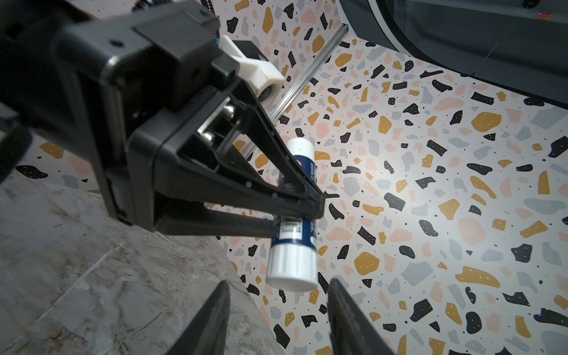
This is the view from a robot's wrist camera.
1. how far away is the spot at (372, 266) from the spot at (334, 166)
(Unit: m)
0.313
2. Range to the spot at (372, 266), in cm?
56.0
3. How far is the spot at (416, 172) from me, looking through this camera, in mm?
593
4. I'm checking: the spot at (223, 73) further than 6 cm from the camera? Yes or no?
yes
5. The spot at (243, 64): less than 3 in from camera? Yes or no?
no
